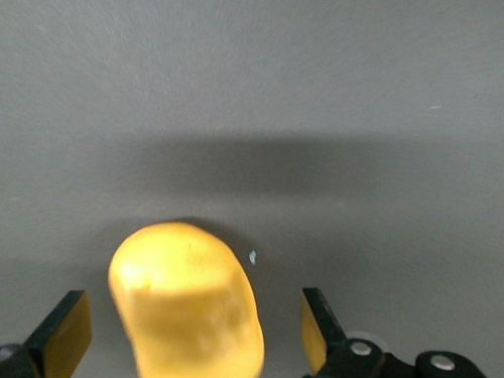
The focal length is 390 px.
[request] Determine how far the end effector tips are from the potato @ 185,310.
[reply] roughly 6mm
